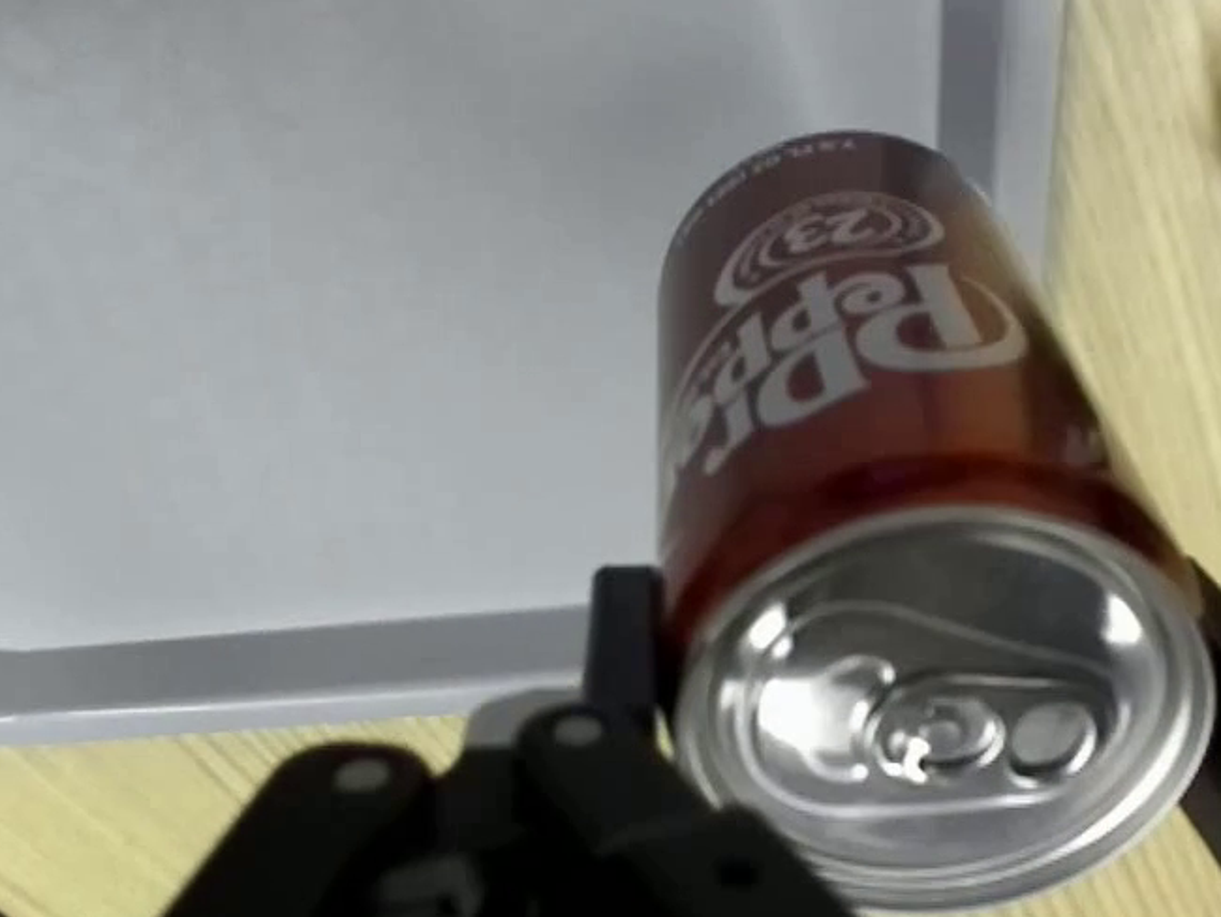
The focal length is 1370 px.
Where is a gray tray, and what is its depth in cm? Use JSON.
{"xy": [117, 341], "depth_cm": 30.1}
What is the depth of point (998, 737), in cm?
14.1
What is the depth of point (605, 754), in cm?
11.6
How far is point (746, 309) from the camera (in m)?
0.172
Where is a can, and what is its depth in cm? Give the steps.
Position in the image: (943, 707)
Edges: (662, 536), (1148, 503)
Size in the image = √((1148 - 662)² + (536 - 503)²) = 487 px
Actual size ≈ 5.1 cm
Depth = focal length · actual size / size in the image = 1370 · 5.1 / 487 = 14.3 cm
